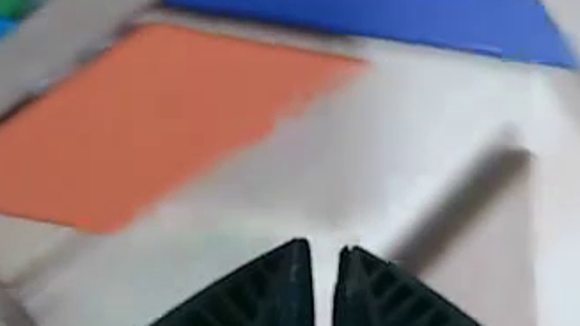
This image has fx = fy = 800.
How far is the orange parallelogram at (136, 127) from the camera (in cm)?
12.4
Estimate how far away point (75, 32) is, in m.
0.127
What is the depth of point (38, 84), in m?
0.129
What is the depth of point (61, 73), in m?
0.129
